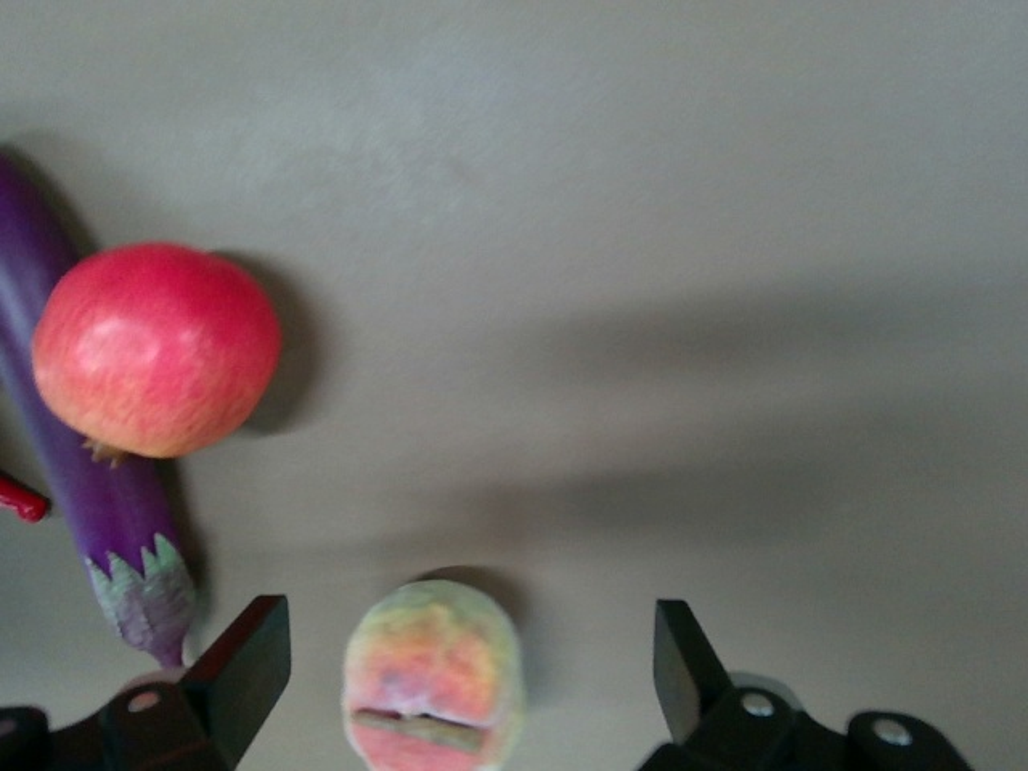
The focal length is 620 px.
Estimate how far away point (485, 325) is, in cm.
25.9
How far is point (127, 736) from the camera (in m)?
0.098
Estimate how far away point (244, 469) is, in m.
0.286
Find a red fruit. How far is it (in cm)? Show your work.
Position in the image: (158, 336)
Edge pixels: (124, 450), (186, 247)
Size in pixels = √((186 - 124)² + (450 - 247)²) = 212 px
Actual size ≈ 7.3 cm
Distance = focal length × actual size / size in pixels = 620 × 7.3 / 212 = 21.3 cm
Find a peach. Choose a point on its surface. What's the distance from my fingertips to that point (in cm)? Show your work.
Where the fingertips would meet: pixel (477, 614), depth ≈ 16.4 cm
Peach: pixel (434, 689), depth ≈ 23.1 cm
Ahead = object depth - fingertip depth = 23.1 - 16.4 = 6.7 cm
Right of the fingertips ≈ -2.0 cm
Down from the fingertips ≈ 5.3 cm
Distance = √(ahead² + right² + down²) = √(6.7² + (-2.0)² + 5.3²) = 8.8 cm
